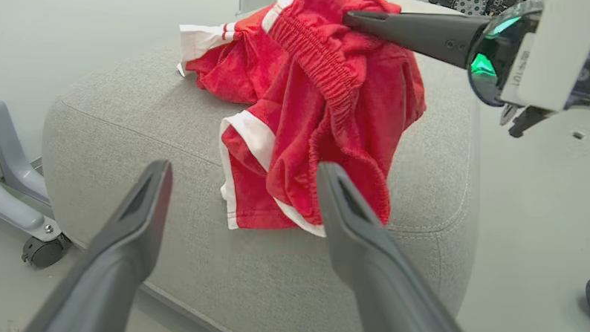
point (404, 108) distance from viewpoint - 28 centimeters
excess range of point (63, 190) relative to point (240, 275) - 8 centimeters
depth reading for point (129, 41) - 89 centimeters
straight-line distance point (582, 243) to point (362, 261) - 105 centimeters
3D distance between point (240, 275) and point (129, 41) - 76 centimeters
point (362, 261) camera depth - 9 centimeters
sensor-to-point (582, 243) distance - 91 centimeters
